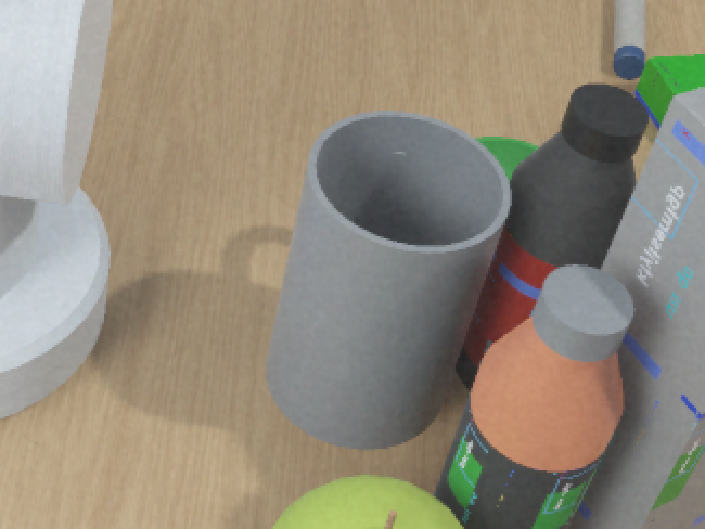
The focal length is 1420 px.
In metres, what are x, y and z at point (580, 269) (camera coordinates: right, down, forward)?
(0.073, 0.002, 0.455)

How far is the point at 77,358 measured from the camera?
563 mm

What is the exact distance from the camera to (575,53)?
78.7 centimetres

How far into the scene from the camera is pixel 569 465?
1.536 feet

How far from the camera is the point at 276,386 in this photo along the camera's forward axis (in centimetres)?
57.3

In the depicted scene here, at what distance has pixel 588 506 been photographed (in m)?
0.537

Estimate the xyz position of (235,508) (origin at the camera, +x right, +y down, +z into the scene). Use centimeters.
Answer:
(-4.3, 9.1, 54.1)

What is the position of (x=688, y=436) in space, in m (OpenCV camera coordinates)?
(0.113, 0.058, 0.475)

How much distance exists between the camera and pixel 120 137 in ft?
2.204

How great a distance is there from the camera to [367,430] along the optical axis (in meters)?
0.560

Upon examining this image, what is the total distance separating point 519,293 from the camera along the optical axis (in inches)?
21.72

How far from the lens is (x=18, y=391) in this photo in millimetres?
541
